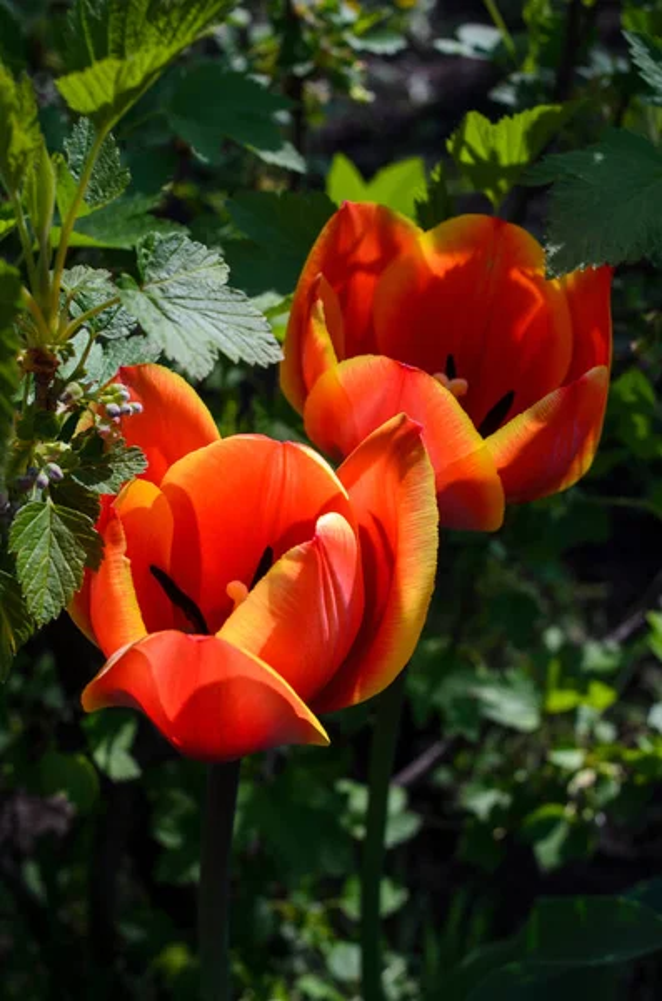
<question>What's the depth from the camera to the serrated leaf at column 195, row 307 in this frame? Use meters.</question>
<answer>About 0.38 m</answer>
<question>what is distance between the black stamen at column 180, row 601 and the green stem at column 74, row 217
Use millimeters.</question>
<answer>About 81 mm</answer>
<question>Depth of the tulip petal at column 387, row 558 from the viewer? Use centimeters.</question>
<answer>About 39 cm</answer>
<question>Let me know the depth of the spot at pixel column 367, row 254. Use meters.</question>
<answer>About 0.45 m</answer>
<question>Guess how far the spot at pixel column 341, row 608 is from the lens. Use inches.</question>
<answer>About 15 in</answer>
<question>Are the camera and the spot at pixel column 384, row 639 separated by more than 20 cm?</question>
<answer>Yes</answer>
